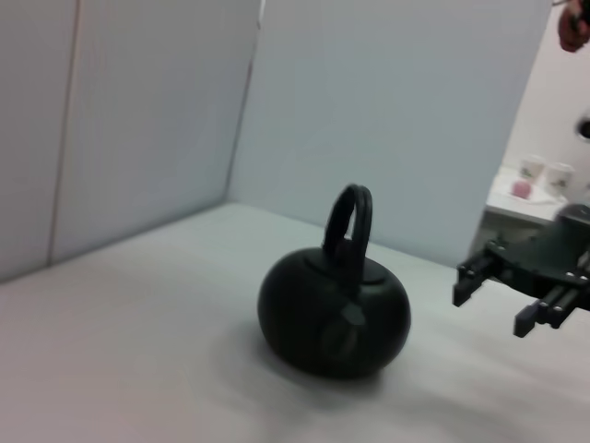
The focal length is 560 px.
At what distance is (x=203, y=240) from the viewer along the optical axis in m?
0.728

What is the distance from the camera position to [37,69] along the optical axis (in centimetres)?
47.2

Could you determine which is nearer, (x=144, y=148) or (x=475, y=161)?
(x=144, y=148)

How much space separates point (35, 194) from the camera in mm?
516

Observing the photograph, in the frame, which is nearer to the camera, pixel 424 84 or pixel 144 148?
pixel 144 148

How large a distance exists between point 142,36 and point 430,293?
0.453 m

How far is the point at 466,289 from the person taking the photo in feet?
1.490

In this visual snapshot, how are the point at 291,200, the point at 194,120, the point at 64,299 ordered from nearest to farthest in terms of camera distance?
1. the point at 64,299
2. the point at 194,120
3. the point at 291,200

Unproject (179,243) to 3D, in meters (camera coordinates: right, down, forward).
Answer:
(-0.136, 0.024, 0.700)

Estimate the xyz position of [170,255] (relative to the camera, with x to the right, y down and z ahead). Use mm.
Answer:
(-138, 37, 656)

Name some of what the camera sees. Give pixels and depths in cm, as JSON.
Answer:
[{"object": "handle", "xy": [363, 221], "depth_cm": 41.9}]

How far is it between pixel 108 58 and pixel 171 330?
0.271m

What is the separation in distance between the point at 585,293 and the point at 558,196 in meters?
1.817

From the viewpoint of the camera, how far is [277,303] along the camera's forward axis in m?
0.447

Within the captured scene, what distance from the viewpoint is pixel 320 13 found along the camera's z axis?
32.00 inches

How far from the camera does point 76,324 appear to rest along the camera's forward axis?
0.467m

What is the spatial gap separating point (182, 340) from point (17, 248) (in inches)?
7.06

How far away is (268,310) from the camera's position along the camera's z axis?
0.456m
